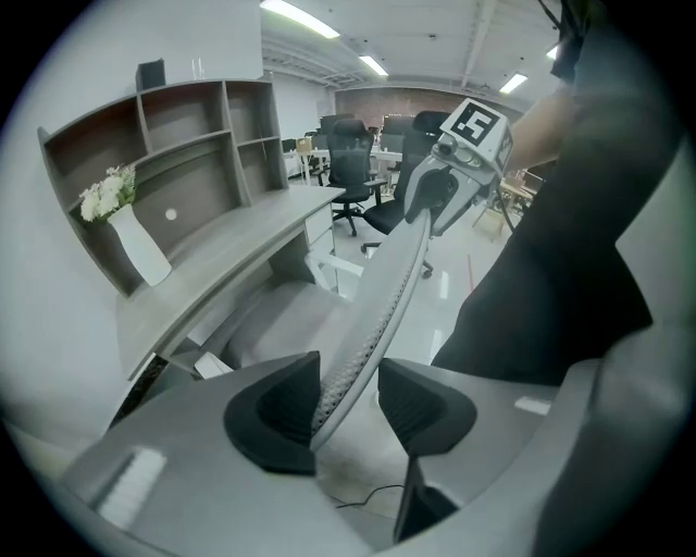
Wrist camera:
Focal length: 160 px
<question>the spot at [258, 238] or the spot at [377, 197] nearer to camera</question>
<answer>The spot at [258, 238] is closer.</answer>
<question>Camera-wise, the spot at [208, 231] or the spot at [231, 313], which is closer?</question>
<answer>The spot at [208, 231], I think.</answer>
<question>From the viewpoint of this shot, is the spot at [431, 358] under 26 inches away? Yes or no?</question>
<answer>no</answer>
<question>In this picture, how far from the camera is the spot at [330, 245] in inches?</question>
<answer>I'd say 35.7 inches.</answer>
<question>From the camera, how far is the spot at [251, 227] in inches?</question>
<answer>It's 20.1 inches away.</answer>
<question>What is the true 3D distance from the spot at [330, 245] to the spot at [258, 238] in inches?</question>
<answer>About 19.1 inches.</answer>
